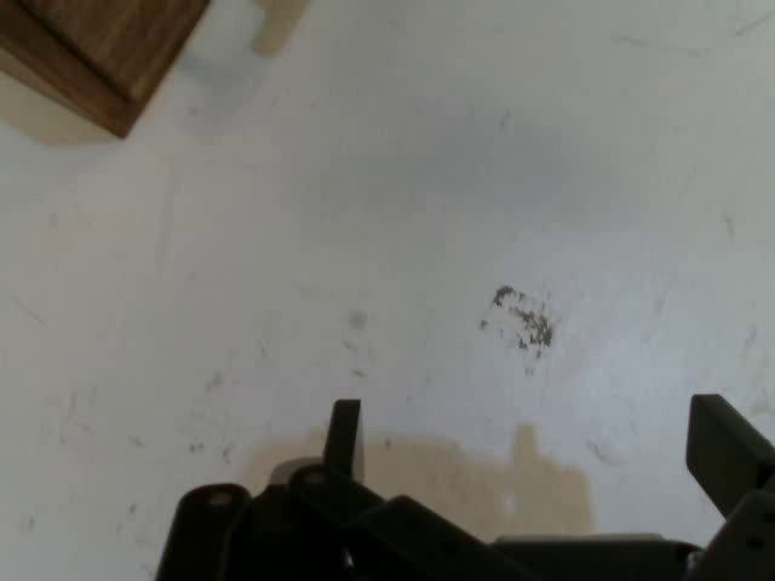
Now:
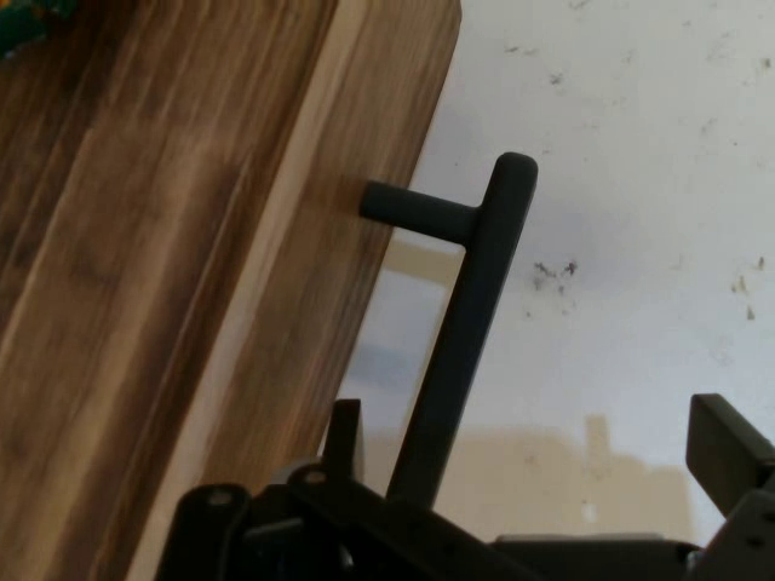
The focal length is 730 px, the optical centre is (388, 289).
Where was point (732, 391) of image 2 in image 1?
out of view
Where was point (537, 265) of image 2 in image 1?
out of view
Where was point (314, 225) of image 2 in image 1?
out of view
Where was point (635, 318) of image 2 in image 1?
out of view
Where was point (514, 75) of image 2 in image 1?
out of view
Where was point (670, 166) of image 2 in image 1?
out of view
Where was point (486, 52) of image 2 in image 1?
out of view
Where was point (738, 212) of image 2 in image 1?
out of view
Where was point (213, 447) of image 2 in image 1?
out of view
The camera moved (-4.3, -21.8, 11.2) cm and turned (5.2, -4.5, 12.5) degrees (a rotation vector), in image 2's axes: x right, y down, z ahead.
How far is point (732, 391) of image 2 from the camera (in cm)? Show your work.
Match in image 1: out of view, so can't triangulate
Depth by eye ≈ 28.2 cm
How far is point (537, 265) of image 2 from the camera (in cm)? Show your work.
Match in image 1: out of view, so can't triangulate
Depth by eye ≈ 30.9 cm
